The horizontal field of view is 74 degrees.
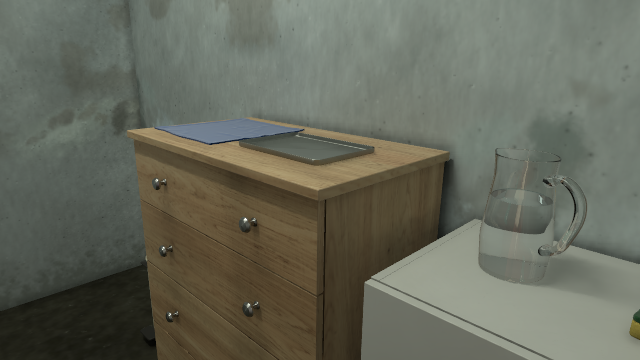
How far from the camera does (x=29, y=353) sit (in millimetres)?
1707

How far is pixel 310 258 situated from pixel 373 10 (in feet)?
2.27

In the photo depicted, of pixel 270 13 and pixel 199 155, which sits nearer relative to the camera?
pixel 199 155

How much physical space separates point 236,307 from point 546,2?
0.93 metres

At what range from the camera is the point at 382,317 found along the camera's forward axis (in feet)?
2.31

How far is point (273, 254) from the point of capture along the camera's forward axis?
2.815 feet

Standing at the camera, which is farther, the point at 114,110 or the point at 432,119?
the point at 114,110

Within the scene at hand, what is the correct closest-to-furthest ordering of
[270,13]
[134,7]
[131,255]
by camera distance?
1. [270,13]
2. [134,7]
3. [131,255]

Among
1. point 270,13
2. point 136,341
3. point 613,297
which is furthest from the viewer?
point 136,341

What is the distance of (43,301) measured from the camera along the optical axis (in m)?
2.07

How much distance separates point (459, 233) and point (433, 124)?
0.28 m

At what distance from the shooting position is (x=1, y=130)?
72.67 inches

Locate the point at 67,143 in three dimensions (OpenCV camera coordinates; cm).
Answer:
(-121.9, -17.6, 204.0)

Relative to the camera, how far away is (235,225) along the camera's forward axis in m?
0.94

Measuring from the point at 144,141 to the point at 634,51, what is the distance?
3.707 feet

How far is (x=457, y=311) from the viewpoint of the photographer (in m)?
0.63

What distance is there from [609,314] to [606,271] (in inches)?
6.22

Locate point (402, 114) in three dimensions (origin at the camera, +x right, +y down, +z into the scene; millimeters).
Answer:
(216, -171, 1105)

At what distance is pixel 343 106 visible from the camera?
1242mm

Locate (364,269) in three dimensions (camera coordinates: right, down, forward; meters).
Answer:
(0.092, 0.186, 0.878)

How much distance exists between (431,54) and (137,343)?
63.77 inches

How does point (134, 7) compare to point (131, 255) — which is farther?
point (131, 255)

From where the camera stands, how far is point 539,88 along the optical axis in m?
0.86
